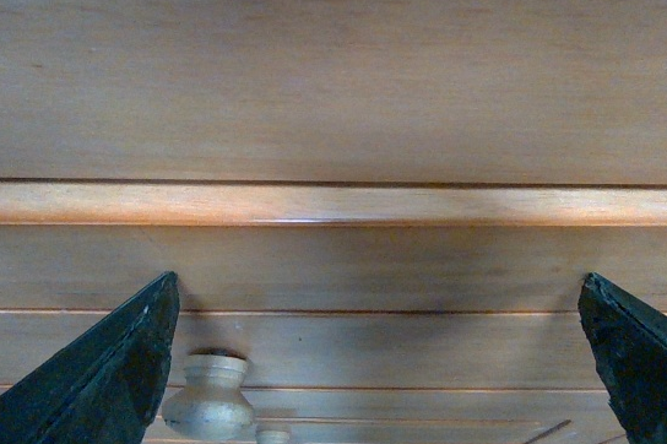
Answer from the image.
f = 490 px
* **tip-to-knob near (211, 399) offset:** 4 centimetres to the left / 4 centimetres down / 0 centimetres forward
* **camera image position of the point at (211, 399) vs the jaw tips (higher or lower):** lower
